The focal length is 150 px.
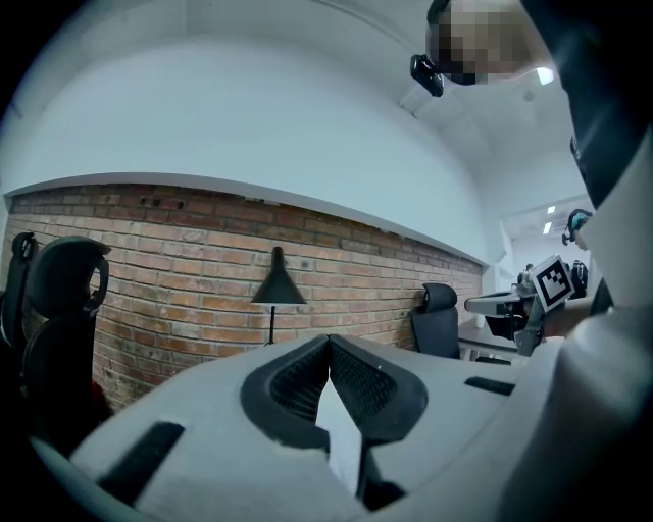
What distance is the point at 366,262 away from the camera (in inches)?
30.13

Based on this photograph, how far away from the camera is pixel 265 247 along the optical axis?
57.6 centimetres

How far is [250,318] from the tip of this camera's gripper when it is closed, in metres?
0.527

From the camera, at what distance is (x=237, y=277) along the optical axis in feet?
1.704

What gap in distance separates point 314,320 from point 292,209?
484 mm

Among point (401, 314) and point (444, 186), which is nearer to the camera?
point (401, 314)

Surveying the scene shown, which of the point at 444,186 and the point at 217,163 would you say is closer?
the point at 217,163

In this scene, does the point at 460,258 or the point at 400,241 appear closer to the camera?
the point at 400,241

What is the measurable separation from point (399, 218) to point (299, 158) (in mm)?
533

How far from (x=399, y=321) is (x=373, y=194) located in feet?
2.352

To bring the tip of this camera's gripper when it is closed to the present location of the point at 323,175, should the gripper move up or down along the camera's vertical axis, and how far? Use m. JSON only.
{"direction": "up", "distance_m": 0.381}

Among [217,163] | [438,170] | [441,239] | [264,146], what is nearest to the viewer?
[217,163]

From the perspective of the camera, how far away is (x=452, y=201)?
1059mm

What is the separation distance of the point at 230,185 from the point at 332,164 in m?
0.401

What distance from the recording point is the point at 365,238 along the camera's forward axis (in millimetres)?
780

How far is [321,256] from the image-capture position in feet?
2.193

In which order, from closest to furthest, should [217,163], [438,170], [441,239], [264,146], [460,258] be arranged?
1. [217,163]
2. [264,146]
3. [441,239]
4. [438,170]
5. [460,258]

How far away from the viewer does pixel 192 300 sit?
44.1 cm

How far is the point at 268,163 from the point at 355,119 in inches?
24.65

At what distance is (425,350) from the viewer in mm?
689

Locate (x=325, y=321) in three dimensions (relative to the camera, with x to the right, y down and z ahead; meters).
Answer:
(0.001, 0.269, 0.639)

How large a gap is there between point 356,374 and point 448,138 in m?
2.843

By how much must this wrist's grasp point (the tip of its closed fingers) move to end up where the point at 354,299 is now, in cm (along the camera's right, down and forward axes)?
(12.9, 13.4, 60.0)

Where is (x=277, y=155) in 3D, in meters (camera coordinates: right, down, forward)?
(-0.177, -0.382, 0.484)

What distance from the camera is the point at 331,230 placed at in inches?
27.61

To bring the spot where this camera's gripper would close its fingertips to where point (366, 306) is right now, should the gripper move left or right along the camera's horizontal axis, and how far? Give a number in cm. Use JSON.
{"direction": "right", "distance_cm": 19.6}

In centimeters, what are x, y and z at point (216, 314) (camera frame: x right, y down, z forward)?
(-39.4, 19.9, 47.1)
